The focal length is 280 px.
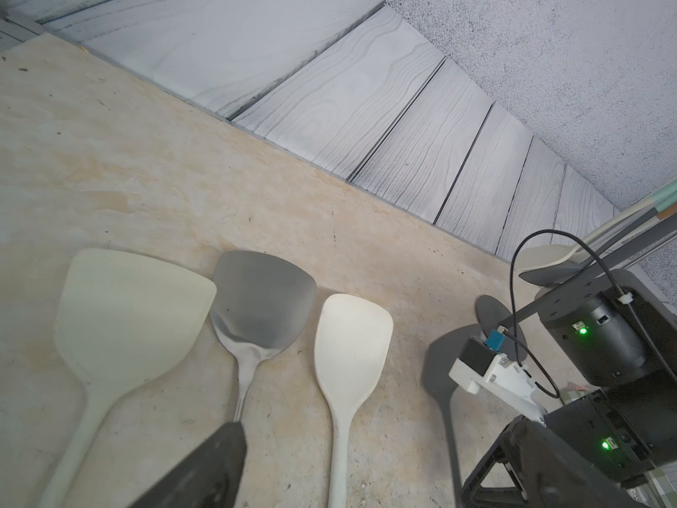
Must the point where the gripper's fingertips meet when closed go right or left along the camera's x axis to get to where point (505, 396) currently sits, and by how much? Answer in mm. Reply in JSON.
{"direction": "right", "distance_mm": 136}

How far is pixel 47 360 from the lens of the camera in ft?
0.73

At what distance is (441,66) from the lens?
455 mm

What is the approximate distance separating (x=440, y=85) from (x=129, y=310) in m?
0.51

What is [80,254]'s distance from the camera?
24.5 centimetres

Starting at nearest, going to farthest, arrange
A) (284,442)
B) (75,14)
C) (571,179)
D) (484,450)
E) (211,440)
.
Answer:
(211,440)
(284,442)
(484,450)
(75,14)
(571,179)

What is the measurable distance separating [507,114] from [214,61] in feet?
1.62

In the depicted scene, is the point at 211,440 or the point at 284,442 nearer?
the point at 211,440

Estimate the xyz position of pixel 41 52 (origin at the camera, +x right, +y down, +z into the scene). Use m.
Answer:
(-0.338, -0.217, 0.391)

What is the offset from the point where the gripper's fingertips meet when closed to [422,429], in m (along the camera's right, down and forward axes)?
(0.088, 0.140, 0.226)

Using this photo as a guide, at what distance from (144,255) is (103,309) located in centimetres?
7.1

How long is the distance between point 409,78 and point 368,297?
0.34 metres

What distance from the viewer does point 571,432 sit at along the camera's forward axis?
18.8cm

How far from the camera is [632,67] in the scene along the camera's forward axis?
443 mm

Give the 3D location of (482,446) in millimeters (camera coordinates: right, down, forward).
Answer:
(189, 236, 339)

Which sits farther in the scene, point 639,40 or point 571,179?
point 571,179

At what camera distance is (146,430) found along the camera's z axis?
219 millimetres

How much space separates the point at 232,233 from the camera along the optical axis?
14.18 inches

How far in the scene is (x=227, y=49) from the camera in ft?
1.41

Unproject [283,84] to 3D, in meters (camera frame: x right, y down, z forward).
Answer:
(-0.078, -0.241, 0.461)

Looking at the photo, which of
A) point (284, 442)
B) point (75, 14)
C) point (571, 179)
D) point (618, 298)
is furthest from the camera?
point (571, 179)

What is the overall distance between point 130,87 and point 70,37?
75 millimetres

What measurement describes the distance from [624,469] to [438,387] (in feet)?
0.69

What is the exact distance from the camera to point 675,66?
43.3 cm

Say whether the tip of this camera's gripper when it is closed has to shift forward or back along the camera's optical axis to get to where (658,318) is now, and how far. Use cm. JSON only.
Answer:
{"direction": "forward", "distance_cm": 6.3}

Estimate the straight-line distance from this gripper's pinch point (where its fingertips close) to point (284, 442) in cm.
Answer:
19.7

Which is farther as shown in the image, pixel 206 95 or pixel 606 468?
pixel 206 95
